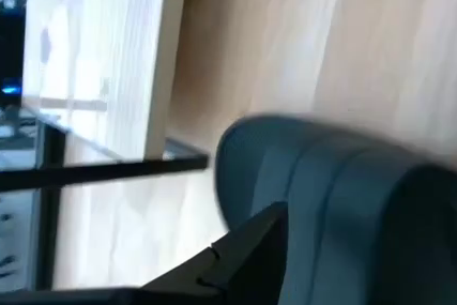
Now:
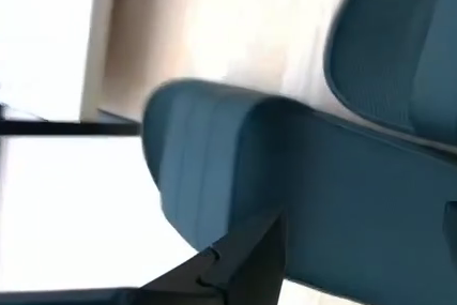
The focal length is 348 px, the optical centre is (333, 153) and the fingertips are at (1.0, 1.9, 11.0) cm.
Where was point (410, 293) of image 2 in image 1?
out of view
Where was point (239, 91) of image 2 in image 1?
[362, 142]
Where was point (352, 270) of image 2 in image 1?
out of view
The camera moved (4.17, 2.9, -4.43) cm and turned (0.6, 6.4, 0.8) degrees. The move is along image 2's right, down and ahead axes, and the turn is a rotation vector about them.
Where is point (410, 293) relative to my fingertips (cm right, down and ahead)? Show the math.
Match in image 1: out of view, so can't triangulate
Estimated depth ≈ 14.9 cm
Right of the camera = (x - centre x) * depth / focal length = (410 - 333) * 14.9 / 348 = 3.3 cm
Down from the camera = (y - centre y) * depth / focal length = (293 - 153) * 14.9 / 348 = 6.0 cm
Offset = (right, down, depth) - fingertips = (3.3, 6.0, 14.9) - (1.0, 1.9, 11.0) = (2.3, 4.1, 3.9) cm
Would the fingertips close on that exact spot? no
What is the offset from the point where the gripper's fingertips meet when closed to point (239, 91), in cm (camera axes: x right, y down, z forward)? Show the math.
Match in image 1: (362, 142)
Lens distortion: small
Without the rotation = (362, 142) rotated by (-0.6, -6.4, -0.8) degrees = (323, 146)
Parallax in x = 323 - 239 = 84 px
Pixels from centre = 323 - 333 = -10 px
Depth = (focal length * move right - pixels from centre * move ahead) / parallax = (348 * 4.17 - (-10) * (-4.43)) / 84 = (1451.16 - 44.3) / 84 = 1406.86 / 84 = 16.7 cm
Right of the camera = (x - centre x) * depth / focal length = (239 - 333) * 16.7 / 348 = -4.5 cm
Down from the camera = (y - centre y) * depth / focal length = (91 - 153) * 16.7 / 348 = -3.0 cm
Offset = (right, down, depth) - fingertips = (-4.5, -3.0, 16.7) - (1.0, 1.9, 11.0) = (-5.5, -4.9, 5.7) cm
Would the fingertips close on that exact spot? no
